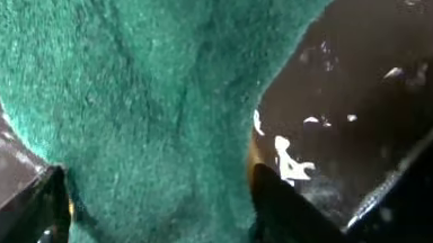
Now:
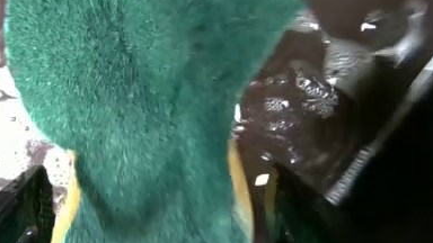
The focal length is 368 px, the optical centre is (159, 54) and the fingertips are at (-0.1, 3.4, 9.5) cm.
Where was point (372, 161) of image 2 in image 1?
[401, 181]
